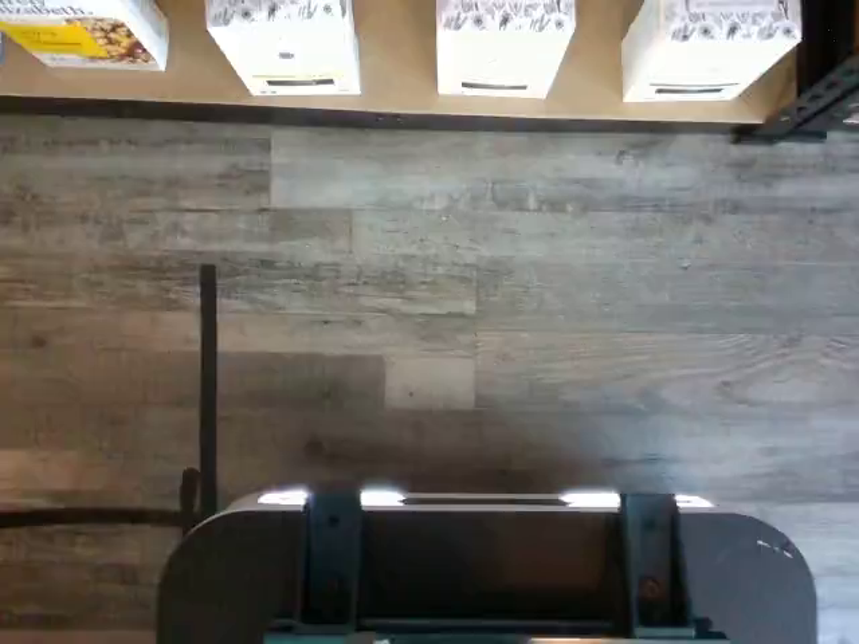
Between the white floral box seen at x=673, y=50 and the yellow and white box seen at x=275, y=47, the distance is 0.366 meters.
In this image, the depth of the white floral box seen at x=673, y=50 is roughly 0.740 meters.
